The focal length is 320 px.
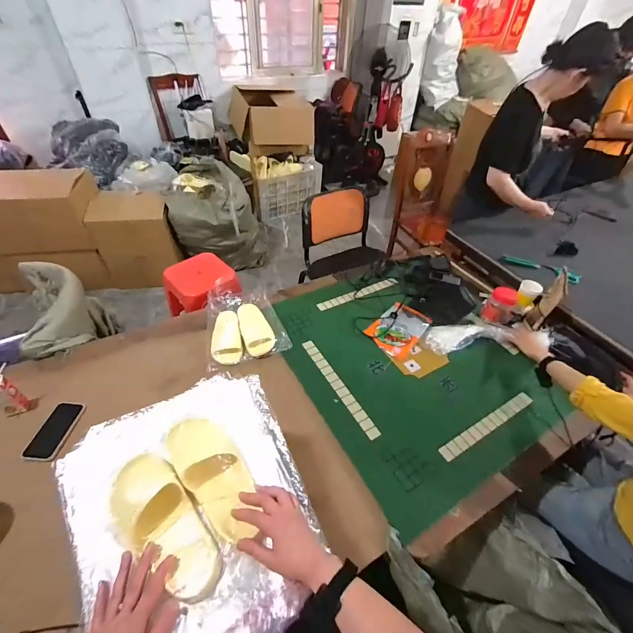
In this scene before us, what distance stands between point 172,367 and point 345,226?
1.375 m

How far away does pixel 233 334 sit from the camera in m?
1.163

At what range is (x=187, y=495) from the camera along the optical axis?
534 millimetres

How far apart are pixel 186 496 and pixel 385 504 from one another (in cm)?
51.9

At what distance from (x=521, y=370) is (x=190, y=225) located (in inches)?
80.43

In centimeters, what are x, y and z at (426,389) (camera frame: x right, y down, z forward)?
(37.8, 24.9, 109.8)

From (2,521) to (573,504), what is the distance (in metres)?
1.555

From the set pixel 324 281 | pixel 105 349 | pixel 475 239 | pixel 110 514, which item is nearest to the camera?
pixel 110 514

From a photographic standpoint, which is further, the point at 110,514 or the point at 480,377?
the point at 480,377

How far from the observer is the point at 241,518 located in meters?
0.529

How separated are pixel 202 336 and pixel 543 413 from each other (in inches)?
47.83

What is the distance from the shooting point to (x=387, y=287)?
56.24 inches

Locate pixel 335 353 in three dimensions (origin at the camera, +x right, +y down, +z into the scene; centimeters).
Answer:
(6.7, 13.5, 115.3)

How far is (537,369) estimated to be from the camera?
110.0 cm

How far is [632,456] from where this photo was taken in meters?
1.174

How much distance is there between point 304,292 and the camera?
1.398 metres

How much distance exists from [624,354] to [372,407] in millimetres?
983

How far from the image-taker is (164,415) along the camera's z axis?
652 mm

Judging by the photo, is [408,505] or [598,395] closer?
[408,505]

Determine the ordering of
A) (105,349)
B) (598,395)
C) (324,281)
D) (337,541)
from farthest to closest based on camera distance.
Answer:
1. (324,281)
2. (105,349)
3. (598,395)
4. (337,541)

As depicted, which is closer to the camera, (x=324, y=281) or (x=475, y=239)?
(x=324, y=281)

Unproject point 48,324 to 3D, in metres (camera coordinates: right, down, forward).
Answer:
(-0.904, 0.027, 1.079)

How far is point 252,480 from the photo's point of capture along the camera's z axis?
0.587m
